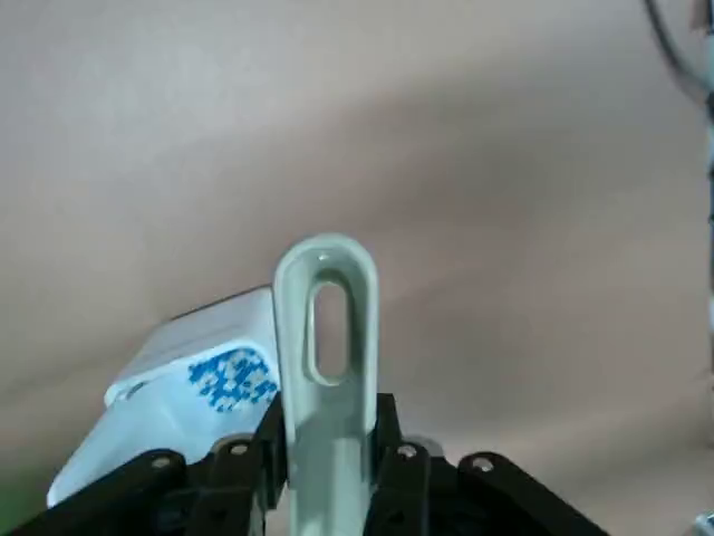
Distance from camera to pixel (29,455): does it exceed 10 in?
yep
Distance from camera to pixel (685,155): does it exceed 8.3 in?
yep
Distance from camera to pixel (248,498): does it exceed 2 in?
yep
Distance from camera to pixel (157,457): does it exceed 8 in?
nope
